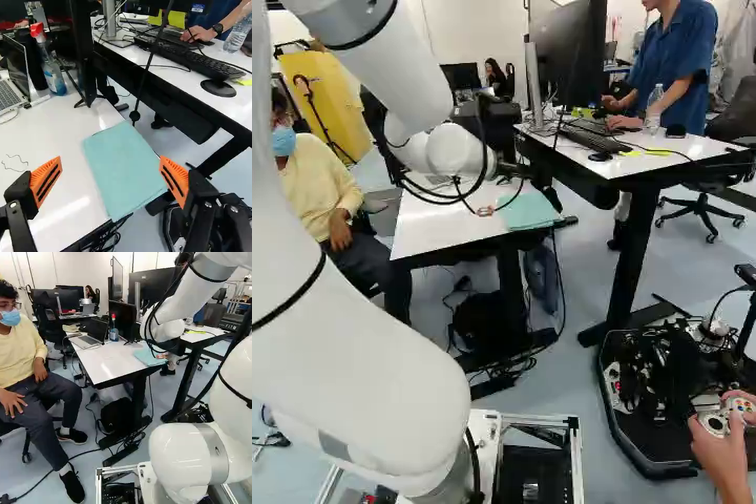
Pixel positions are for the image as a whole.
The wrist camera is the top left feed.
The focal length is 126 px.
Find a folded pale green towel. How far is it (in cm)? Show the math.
Position in the image: (124, 169)
Edges: (107, 129), (141, 206)
Size in the image = sqrt((141 - 107)**2 + (206 - 129)**2) = 84 px
True size ~ 24.5 cm
Distance from the camera = focal length * true size / size in the image = 126 * 24.5 / 84 = 36.8 cm
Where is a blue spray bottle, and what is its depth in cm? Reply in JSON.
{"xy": [53, 70], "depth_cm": 52.5}
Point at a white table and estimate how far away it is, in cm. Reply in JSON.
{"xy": [59, 141], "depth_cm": 42.0}
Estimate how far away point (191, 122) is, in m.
0.397
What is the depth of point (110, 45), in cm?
58.1
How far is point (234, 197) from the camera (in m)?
0.819
